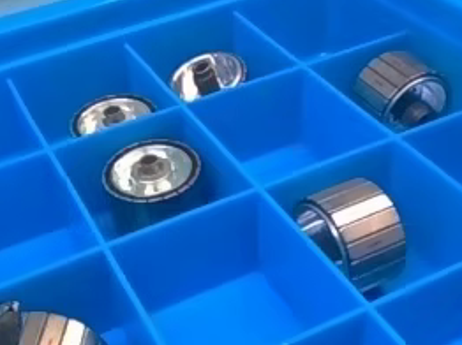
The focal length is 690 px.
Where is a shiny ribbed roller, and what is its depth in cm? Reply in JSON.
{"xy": [353, 224], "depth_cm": 20.2}
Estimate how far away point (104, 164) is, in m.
0.245
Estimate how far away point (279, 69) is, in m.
0.276
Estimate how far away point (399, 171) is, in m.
0.225
